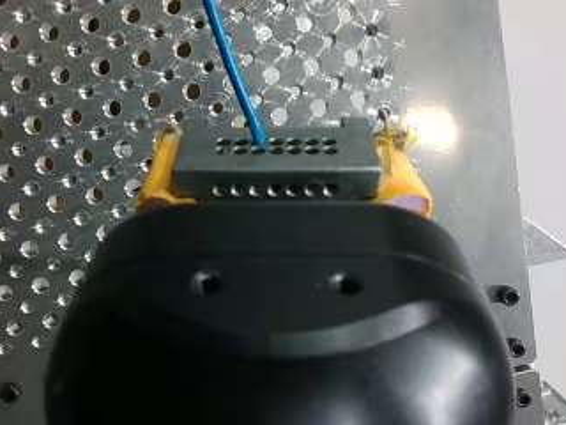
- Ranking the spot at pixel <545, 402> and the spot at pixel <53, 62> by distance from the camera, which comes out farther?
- the spot at pixel <545, 402>
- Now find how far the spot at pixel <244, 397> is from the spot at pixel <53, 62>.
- 23.3 centimeters
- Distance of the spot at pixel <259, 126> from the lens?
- 12.8 centimeters
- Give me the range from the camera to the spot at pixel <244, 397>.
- 6.7 centimeters
